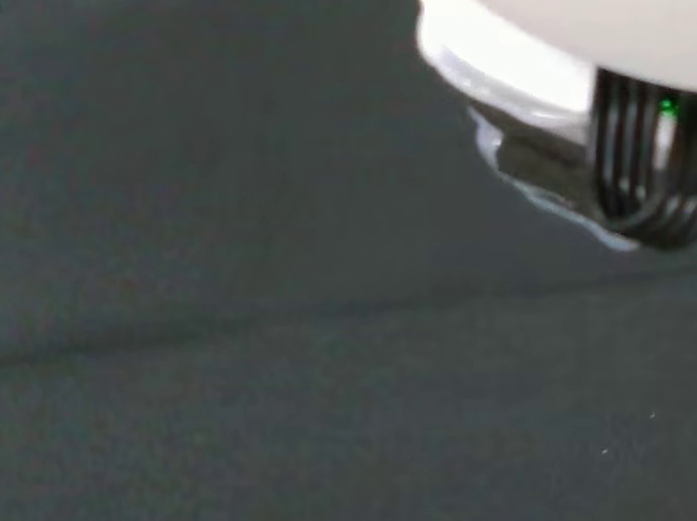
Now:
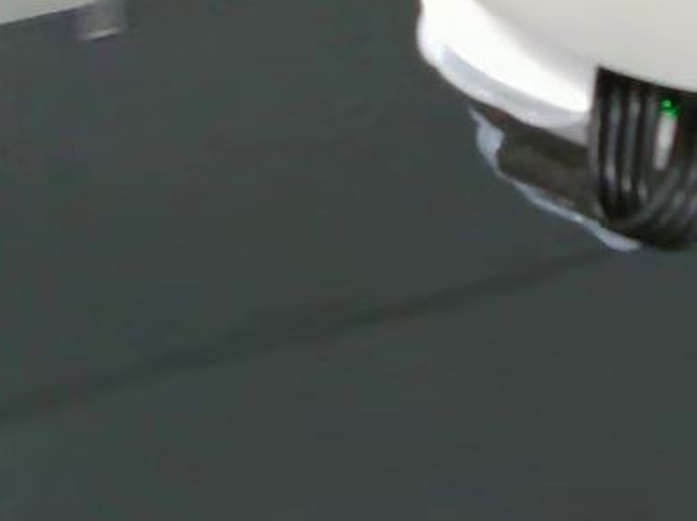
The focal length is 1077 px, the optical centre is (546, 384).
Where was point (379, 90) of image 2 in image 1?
out of view
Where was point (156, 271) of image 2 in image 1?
out of view
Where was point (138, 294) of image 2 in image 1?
out of view
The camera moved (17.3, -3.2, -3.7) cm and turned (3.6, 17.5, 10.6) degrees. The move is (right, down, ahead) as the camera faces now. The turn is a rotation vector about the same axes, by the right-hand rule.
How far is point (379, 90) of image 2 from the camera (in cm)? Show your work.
Match in image 1: out of view, so can't triangulate
Depth by eye ≈ 63.0 cm
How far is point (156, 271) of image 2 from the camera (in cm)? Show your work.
Match in image 1: out of view, so can't triangulate
Depth by eye ≈ 54.4 cm
